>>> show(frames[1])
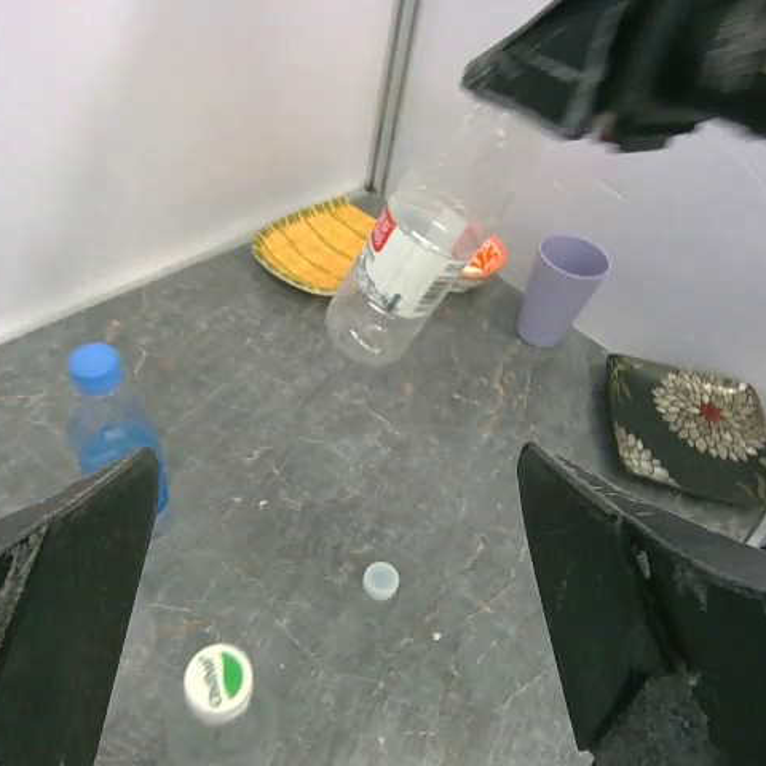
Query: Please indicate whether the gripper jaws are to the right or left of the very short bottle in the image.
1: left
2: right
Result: 2: right
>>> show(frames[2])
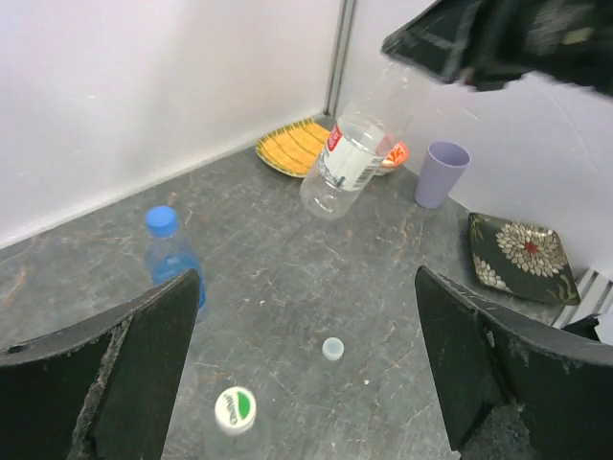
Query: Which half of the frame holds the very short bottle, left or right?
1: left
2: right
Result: 1: left
